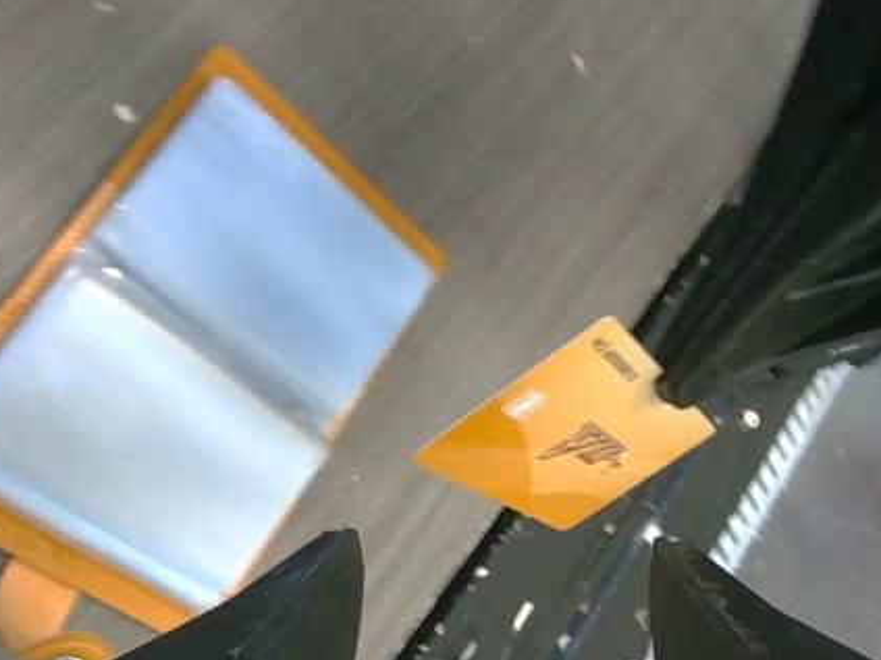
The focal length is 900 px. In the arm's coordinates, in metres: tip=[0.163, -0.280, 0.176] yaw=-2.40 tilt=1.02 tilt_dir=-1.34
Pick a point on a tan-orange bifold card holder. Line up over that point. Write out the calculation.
Tan-orange bifold card holder: pixel (55, 571)
Where the gripper would land: (188, 483)
Gap right in the image ≈ -0.035 m
Gap up in the image ≈ -0.023 m
Image right, in the arm's axes = (cos(yaw), sin(yaw)) = (cos(-2.40), sin(-2.40)) = (-0.737, -0.675)
Image up, in the arm's axes = (-sin(yaw), cos(yaw)) = (0.675, -0.737)
Move = gap right × image right + gap up × image up = -0.035 × (-0.737, -0.675) + (-0.023) × (0.675, -0.737) = (0.010, 0.041) m
Target = tip + move = (0.163, -0.280) + (0.010, 0.041) = (0.173, -0.239) m
Length of the move = √(0.010² + 0.041²) = 0.042 m
Lined up already (within 0.02 m)? 0.042 ≥ 0.02, so no
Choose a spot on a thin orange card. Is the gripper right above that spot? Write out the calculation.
Thin orange card: pixel (574, 432)
Where the gripper would land: (188, 483)
Gap right in the image ≈ 0.054 m
Gap up in the image ≈ 0.017 m
Image right, in the arm's axes = (cos(yaw), sin(yaw)) = (cos(-2.40), sin(-2.40)) = (-0.737, -0.675)
Image up, in the arm's axes = (-sin(yaw), cos(yaw)) = (0.675, -0.737)
Move = gap right × image right + gap up × image up = 0.054 × (-0.737, -0.675) + 0.017 × (0.675, -0.737) = (-0.028, -0.049) m
Target = tip + move = (0.163, -0.280) + (-0.028, -0.049) = (0.135, -0.329) m
Length of the move = √((-0.028)² + (-0.049)²) = 0.056 m
Lined up (within 0.02 m)? 0.056 ≥ 0.02, so no
